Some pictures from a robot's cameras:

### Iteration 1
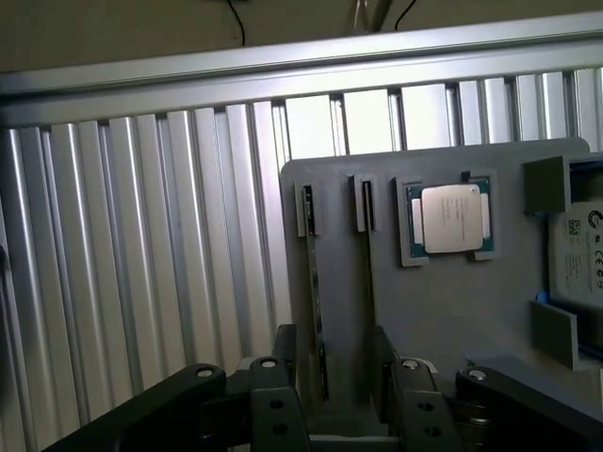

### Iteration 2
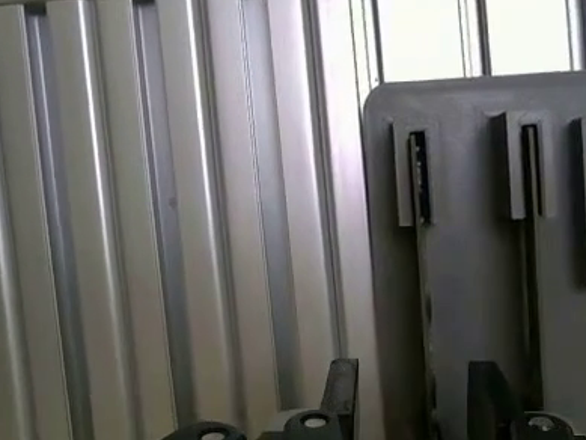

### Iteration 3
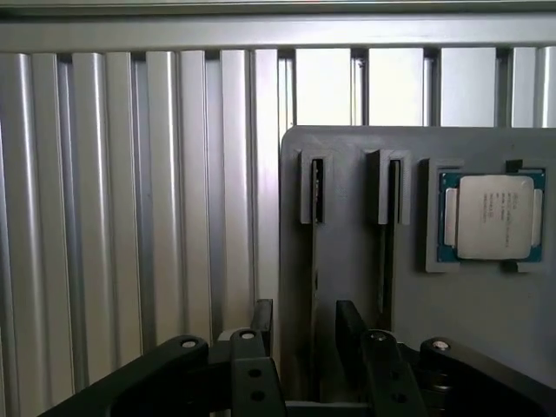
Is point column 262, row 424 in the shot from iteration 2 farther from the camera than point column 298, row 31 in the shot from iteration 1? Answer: no
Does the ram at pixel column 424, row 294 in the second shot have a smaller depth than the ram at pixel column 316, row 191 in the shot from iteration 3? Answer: no
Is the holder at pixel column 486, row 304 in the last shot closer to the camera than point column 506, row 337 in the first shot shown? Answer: yes
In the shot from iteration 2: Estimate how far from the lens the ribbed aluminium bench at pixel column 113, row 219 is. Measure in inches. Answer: 9.2
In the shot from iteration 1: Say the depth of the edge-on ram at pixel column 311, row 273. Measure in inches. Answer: 9.3
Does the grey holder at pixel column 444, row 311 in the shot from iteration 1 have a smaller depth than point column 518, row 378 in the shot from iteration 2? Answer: no
